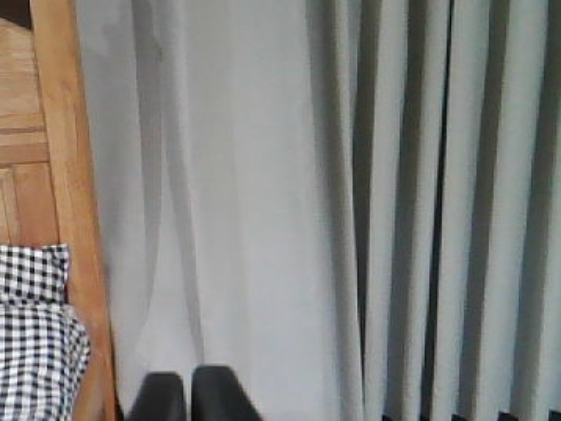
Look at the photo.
estimated depth of the spot at pixel [226, 17] (m) ... 1.35
distance from camera to the spot at pixel [427, 124] (m) ... 1.51
camera depth of the spot at pixel [387, 207] (m) ... 1.55
the spot at pixel [311, 259] distance from viewpoint (m) ... 1.35
distant one of the spot at pixel [510, 359], the spot at pixel [168, 268] ... spot at pixel [510, 359]
